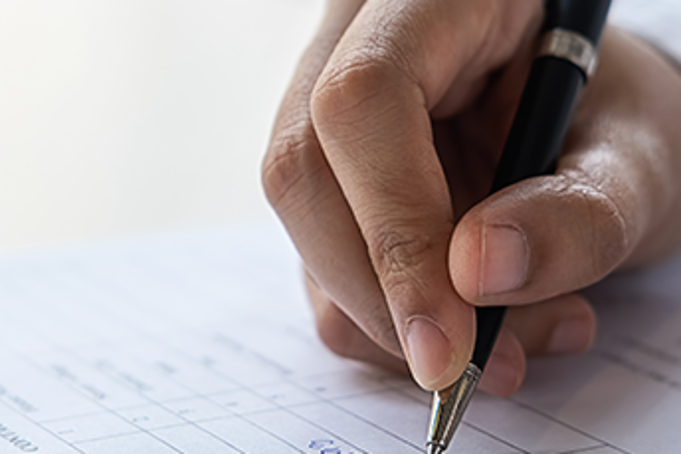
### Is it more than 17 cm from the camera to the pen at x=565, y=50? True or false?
true

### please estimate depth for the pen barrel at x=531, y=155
approximately 29.4 cm

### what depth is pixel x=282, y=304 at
approximately 35.2 cm

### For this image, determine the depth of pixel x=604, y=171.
approximately 29.4 cm

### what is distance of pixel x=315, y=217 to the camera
approximately 29.8 cm

